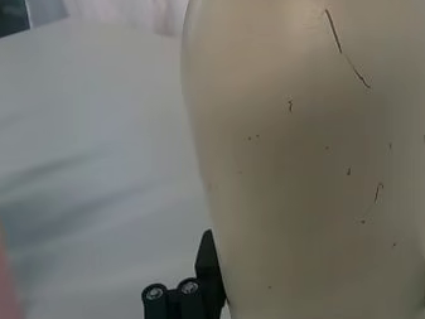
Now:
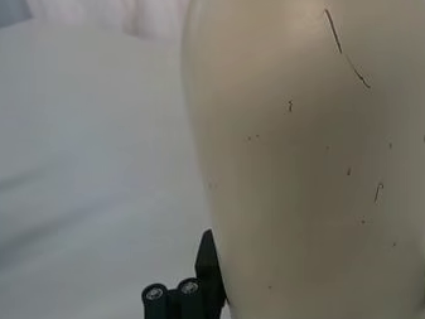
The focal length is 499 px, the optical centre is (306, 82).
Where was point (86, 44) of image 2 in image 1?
[120, 43]
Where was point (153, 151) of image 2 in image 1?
[187, 141]
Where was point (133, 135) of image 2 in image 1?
[168, 126]
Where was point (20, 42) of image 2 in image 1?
[59, 39]
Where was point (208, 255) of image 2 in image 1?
on the gripper
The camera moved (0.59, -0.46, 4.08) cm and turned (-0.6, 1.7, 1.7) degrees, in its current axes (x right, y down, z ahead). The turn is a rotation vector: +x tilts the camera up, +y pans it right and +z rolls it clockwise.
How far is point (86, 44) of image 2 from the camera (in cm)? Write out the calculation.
Same point in image 1: (120, 43)
Lens distortion: small
Corrected for the turn = (120, 43) rotated by (0.6, -1.7, -1.7) degrees = (102, 43)
Shift in x = 102 − 86 = 16 px
Pixels from centre = 102 − 306 = -204 px
Depth = (focal length × move right − pixels from centre × move ahead) / shift = (499 × 0.59 − (-204) × 4.08) / 16 = (294.41 − (-832.32)) / 16 = 1126.73 / 16 = 70.4 cm
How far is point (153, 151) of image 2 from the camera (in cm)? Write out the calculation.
Same point in image 1: (187, 141)
Lens distortion: small
Corrected for the turn = (187, 141) rotated by (0.6, -1.7, -1.7) degrees = (173, 140)
Shift in x = 173 − 153 = 20 px
Pixels from centre = 173 − 306 = -133 px
Depth = (focal length × move right − pixels from centre × move ahead) / shift = (499 × 0.59 − (-133) × 4.08) / 20 = (294.41 − (-542.64)) / 20 = 837.05 / 20 = 41.9 cm
